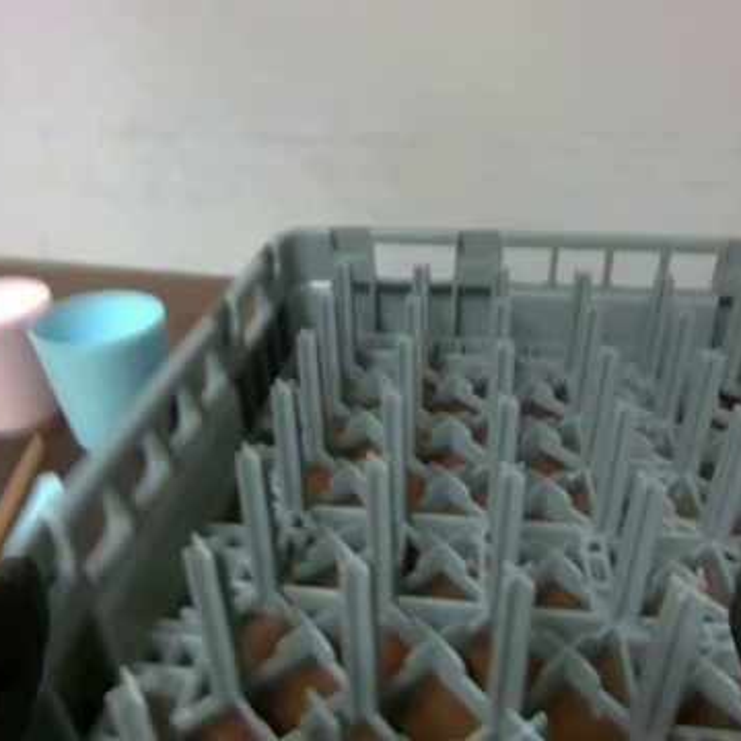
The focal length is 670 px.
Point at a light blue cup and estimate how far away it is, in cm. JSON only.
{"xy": [95, 379], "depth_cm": 37.8}
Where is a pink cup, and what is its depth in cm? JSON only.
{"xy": [3, 402], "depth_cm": 41.5}
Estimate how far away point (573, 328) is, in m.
0.459
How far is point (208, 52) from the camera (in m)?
0.579
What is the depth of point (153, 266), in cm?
70.0
